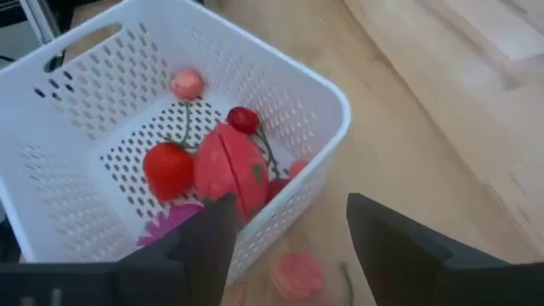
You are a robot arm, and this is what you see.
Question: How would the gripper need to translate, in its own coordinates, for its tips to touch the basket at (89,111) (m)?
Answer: left 0.157 metres, up 0.010 metres and forward 0.123 metres

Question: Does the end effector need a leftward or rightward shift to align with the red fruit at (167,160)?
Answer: left

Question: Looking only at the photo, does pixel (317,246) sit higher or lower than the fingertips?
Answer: lower

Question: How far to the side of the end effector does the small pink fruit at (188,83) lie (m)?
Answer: left 0.083 metres

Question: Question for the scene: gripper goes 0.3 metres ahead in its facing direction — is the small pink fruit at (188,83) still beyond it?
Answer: no

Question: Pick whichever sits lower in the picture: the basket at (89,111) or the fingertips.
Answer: the fingertips

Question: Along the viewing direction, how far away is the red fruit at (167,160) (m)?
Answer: 0.185 metres

